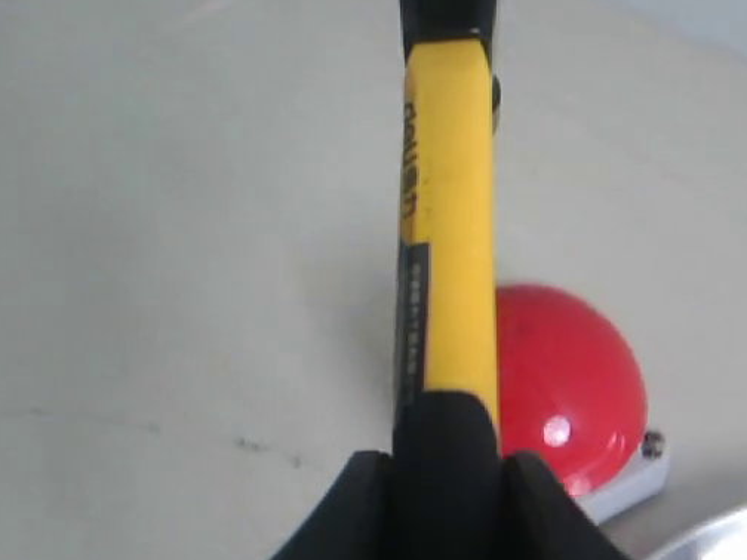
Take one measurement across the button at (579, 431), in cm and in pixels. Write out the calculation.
True size ≈ 9.6 cm
Opposite edges: (528, 283), (609, 518)
Apparent size = √((609 - 528)² + (518 - 283)²) = 249 px
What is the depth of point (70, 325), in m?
0.40
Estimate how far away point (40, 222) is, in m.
0.46
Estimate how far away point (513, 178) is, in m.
0.41
